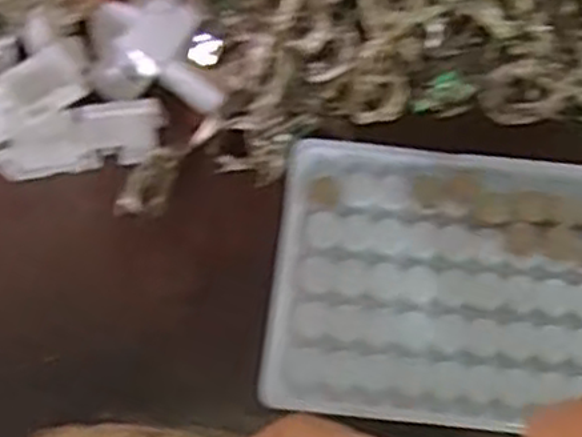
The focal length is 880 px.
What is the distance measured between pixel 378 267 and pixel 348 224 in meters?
0.018

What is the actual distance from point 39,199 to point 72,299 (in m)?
0.040

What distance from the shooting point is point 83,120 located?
1.087ft

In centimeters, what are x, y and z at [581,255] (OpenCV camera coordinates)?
(10.1, 1.3, 29.9)

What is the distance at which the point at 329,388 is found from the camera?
0.295 metres

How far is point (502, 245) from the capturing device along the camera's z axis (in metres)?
0.299

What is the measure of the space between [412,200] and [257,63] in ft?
0.234

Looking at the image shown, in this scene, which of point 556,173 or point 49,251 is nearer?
point 556,173

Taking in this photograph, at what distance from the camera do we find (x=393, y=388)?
0.293 m

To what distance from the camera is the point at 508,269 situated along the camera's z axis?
0.983 ft

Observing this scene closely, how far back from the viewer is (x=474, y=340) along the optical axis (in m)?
0.294

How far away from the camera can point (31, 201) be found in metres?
0.341

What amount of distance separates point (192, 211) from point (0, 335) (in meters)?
0.084

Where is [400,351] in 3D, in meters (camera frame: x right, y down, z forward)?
(0.037, 0.045, 0.296)

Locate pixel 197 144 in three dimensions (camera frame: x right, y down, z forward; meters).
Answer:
(-0.034, -0.027, 0.332)

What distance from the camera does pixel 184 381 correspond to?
316mm

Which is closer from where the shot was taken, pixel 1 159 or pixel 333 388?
pixel 333 388

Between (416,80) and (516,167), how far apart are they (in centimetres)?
4.7

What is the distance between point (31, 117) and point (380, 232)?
13.3 cm

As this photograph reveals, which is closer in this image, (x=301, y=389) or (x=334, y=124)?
(x=301, y=389)

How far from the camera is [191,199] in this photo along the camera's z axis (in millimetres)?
330
